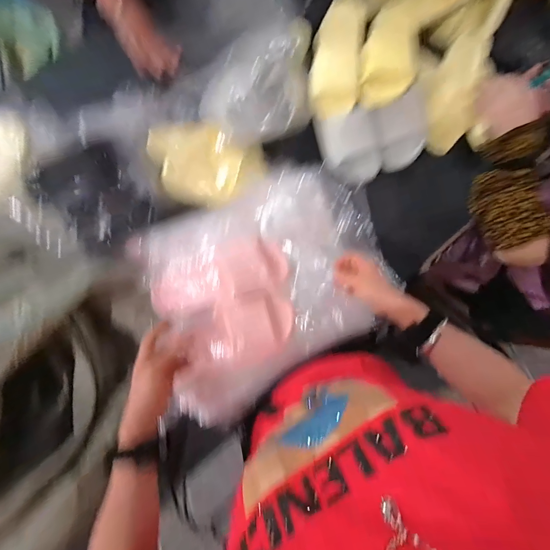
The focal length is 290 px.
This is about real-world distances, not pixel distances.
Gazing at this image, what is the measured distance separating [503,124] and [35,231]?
0.910 metres

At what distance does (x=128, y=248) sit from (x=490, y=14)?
103.9 cm

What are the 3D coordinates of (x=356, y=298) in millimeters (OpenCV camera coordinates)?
(137, 40, 495)

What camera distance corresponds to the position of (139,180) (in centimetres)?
54.9

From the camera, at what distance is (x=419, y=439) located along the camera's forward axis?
208mm

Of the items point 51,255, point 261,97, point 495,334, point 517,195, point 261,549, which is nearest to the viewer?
point 261,549

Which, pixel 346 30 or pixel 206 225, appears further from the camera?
pixel 346 30

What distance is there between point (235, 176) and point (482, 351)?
50.5 centimetres

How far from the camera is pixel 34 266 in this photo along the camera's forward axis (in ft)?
1.471

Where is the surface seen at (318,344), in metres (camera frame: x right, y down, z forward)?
(0.078, 0.124, 0.520)

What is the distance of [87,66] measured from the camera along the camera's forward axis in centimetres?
89.0

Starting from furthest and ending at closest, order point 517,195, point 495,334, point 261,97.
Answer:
point 495,334
point 261,97
point 517,195

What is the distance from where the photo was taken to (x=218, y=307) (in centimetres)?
50.4

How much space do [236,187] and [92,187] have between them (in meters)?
0.252

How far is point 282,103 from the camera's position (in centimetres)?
62.6

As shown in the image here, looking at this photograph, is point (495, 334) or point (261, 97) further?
point (495, 334)

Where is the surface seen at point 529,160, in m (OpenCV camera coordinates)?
(0.469, -0.211, 0.541)

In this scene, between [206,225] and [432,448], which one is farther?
[206,225]

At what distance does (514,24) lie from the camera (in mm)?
673

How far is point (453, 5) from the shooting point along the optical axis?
2.408 ft

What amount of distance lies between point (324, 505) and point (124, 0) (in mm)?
932

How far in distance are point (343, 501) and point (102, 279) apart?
0.480 metres

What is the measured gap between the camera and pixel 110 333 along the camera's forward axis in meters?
0.545
